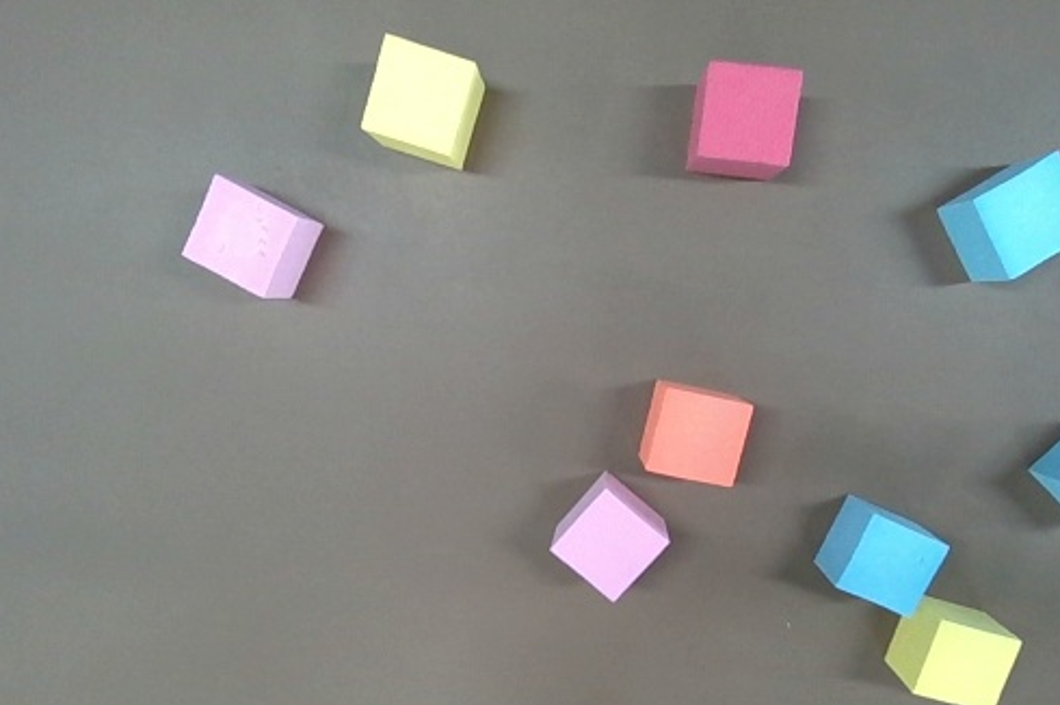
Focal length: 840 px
If the yellow foam cube @ <427, 89> slides left in the image, does the sideways gap between it and the light blue block @ <879, 554> get smaller?
no
Suppose someone mistakenly exchanged the positions of the yellow foam cube @ <427, 89> and the light blue block @ <879, 554>. Would the yellow foam cube @ <427, 89> end up on the right or left of the light blue block @ <879, 554> from this camera's view?
right
